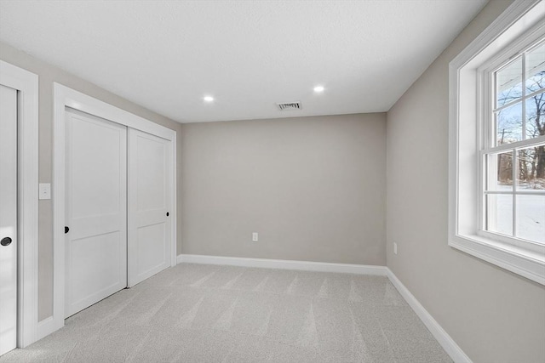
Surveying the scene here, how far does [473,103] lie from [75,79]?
3291 millimetres

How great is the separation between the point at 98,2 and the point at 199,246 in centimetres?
347

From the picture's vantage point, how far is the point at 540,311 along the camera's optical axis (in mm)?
1169

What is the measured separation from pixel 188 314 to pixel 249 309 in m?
0.59

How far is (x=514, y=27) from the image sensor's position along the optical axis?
4.42ft

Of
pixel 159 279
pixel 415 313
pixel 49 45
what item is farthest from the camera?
pixel 159 279

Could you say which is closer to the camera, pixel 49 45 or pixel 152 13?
pixel 152 13

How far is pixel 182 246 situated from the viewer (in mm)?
4336

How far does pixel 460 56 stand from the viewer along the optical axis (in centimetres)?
177

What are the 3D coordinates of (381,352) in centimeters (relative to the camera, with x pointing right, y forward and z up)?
(81, 197, -127)

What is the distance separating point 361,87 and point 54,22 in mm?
2558

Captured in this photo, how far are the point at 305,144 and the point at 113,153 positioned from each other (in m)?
2.47

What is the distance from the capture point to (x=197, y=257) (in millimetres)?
4266

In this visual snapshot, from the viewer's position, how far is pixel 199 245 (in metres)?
4.29

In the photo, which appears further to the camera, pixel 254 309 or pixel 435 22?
pixel 254 309

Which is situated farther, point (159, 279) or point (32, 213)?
point (159, 279)

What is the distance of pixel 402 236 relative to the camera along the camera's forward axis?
302cm

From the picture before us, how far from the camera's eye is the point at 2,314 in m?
1.91

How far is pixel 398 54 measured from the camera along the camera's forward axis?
6.86ft

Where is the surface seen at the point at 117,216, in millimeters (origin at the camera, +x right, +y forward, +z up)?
(-1797, 3066, -404)

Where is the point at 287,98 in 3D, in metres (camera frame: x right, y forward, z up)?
(0.17, 3.11, 0.98)

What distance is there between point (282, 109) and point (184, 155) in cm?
185

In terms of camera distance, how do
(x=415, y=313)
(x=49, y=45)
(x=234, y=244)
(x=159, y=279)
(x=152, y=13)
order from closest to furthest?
(x=152, y=13), (x=49, y=45), (x=415, y=313), (x=159, y=279), (x=234, y=244)
